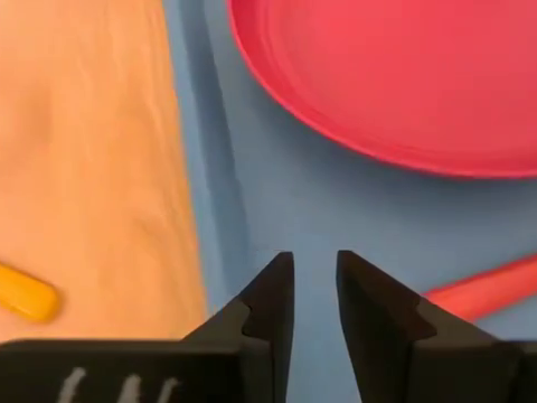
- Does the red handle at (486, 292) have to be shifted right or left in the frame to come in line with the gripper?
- left
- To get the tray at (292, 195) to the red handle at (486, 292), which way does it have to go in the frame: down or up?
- down
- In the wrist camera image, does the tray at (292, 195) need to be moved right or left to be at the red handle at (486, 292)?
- right
